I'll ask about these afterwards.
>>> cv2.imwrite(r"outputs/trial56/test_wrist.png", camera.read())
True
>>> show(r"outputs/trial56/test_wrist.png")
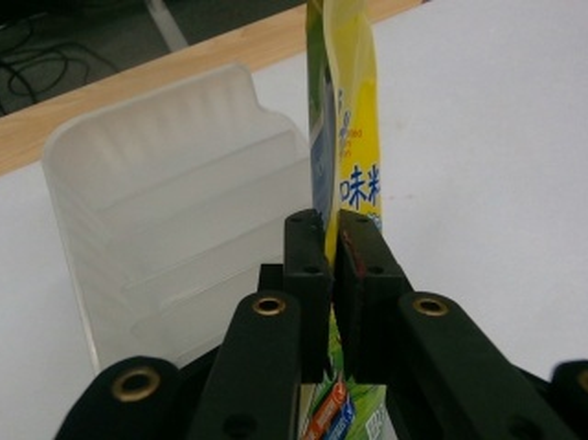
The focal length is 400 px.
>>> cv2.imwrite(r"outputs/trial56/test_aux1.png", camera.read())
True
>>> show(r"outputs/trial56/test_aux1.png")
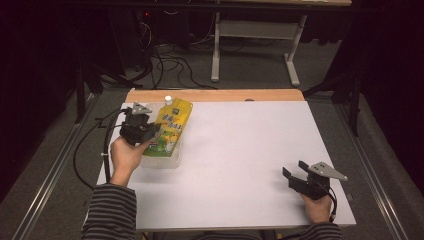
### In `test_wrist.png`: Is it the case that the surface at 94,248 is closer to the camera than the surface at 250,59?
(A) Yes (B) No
A

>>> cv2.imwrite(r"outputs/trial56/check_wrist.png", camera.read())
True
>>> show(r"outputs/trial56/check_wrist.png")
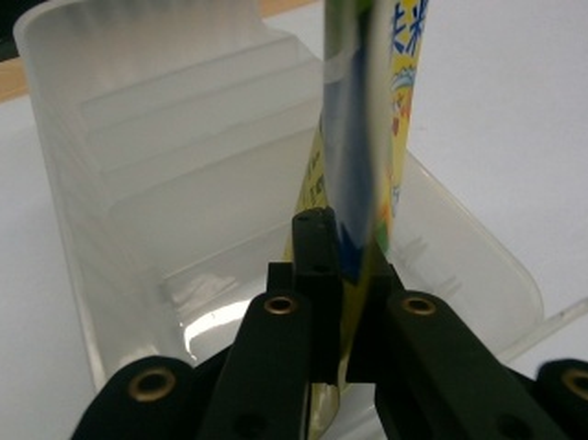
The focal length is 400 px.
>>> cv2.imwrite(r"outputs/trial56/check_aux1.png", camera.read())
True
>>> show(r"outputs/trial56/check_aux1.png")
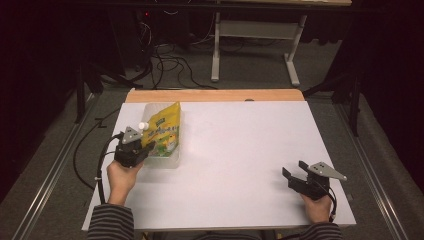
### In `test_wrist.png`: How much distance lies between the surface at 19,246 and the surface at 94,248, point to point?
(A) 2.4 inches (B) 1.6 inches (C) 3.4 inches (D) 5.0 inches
D

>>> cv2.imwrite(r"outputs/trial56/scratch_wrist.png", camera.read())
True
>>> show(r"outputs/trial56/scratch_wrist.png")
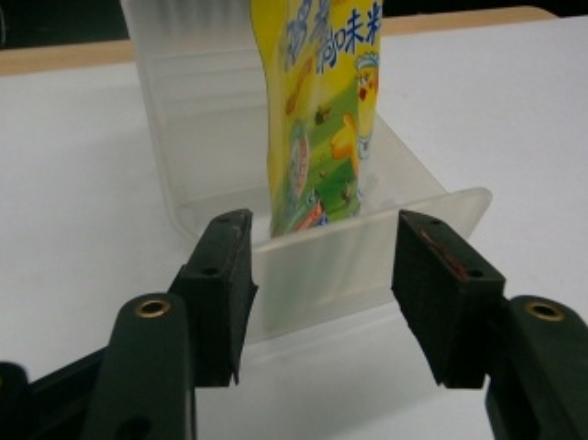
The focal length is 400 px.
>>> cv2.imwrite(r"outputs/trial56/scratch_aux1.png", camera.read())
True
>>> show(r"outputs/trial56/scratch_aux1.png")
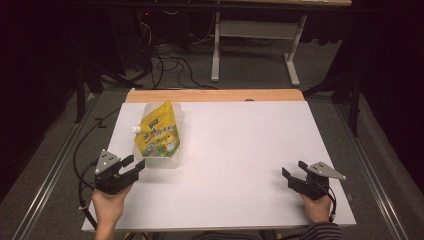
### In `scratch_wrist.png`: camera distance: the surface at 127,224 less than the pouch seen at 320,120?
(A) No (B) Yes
A

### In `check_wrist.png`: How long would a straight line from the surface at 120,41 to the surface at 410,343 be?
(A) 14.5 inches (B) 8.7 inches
B

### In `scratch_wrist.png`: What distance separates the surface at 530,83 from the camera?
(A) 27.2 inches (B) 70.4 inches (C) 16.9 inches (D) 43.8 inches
C

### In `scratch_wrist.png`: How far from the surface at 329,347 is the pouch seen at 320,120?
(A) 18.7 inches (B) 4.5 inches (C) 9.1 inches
B

